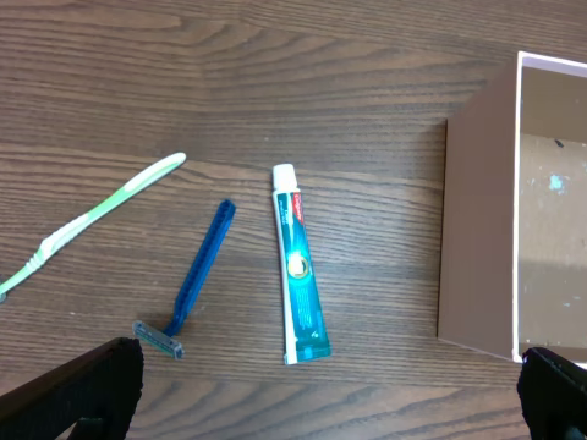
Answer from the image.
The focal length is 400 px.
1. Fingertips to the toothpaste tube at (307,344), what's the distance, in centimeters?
19.6 centimeters.
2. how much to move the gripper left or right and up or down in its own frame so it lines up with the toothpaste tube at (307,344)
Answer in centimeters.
Left by 1.5 centimeters, down by 13.1 centimeters.
